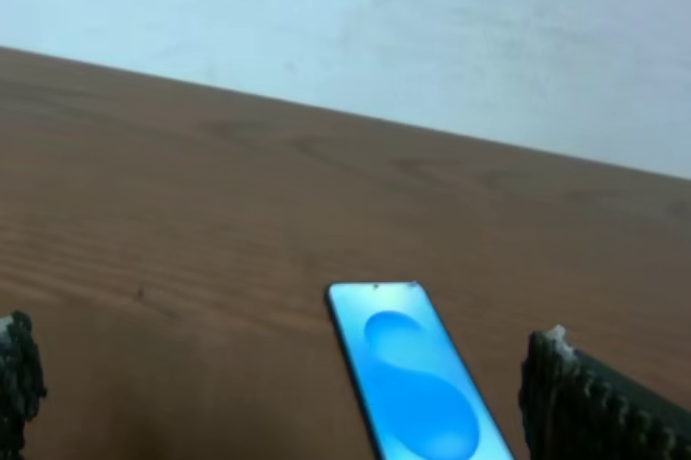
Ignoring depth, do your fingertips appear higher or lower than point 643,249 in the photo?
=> Lower
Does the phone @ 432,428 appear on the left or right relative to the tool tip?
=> right
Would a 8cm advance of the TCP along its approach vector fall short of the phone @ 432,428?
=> Yes
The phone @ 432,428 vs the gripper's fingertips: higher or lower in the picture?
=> Lower
